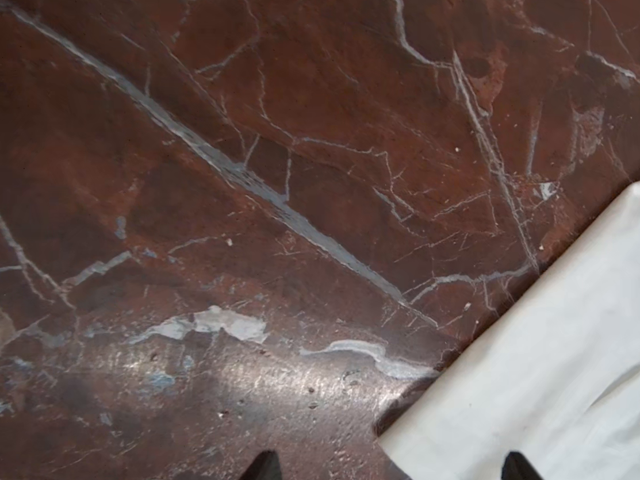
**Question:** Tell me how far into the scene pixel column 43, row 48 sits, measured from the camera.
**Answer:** Approximately 15.5 cm.

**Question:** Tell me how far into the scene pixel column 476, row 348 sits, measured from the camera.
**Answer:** Approximately 21.4 cm.

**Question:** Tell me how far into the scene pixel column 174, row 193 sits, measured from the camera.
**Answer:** Approximately 17.2 cm.

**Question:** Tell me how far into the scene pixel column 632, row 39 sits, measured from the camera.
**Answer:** Approximately 19.7 cm.

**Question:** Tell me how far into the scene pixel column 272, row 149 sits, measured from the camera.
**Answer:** Approximately 17.5 cm.

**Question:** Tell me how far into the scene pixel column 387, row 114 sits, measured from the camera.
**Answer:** Approximately 18.1 cm.

